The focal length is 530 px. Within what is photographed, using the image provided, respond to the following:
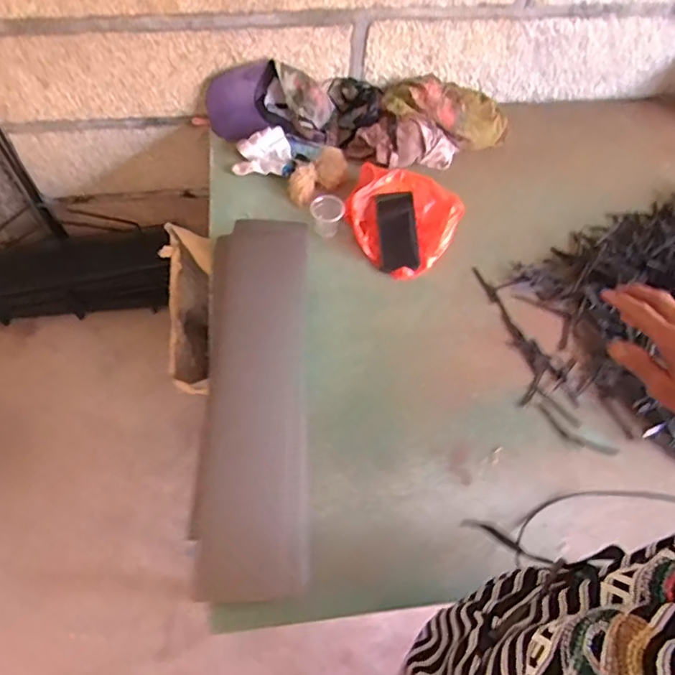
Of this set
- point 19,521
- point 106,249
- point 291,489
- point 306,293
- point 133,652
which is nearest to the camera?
point 291,489

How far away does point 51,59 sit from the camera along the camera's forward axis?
3.398ft

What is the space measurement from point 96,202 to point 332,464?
0.976m

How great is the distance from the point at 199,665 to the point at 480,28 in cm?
143.3

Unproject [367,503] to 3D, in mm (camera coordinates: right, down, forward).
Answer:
(44, 245, 788)

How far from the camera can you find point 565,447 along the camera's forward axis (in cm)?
85.5

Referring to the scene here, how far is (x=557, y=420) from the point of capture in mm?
880

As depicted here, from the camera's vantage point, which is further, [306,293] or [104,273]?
[104,273]

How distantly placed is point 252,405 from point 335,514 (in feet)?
0.699

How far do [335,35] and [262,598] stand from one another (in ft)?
3.276

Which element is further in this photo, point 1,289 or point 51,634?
point 1,289

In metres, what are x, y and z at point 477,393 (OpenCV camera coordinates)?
(0.238, 0.095, 0.900)

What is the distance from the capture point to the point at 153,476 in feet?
4.273

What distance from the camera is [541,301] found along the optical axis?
3.264 feet

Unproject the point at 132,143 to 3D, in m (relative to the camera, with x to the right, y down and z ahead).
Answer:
(-0.471, -0.445, 1.223)

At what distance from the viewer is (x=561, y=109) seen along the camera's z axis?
3.971 feet

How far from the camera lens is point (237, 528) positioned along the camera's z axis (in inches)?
29.96

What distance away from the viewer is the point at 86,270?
4.739 feet

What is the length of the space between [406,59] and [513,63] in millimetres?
224

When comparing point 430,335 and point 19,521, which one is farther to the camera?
point 19,521

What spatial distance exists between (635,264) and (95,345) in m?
1.322

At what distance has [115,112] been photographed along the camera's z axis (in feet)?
3.735

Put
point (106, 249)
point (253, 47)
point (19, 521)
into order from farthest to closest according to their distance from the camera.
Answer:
point (106, 249) > point (19, 521) > point (253, 47)
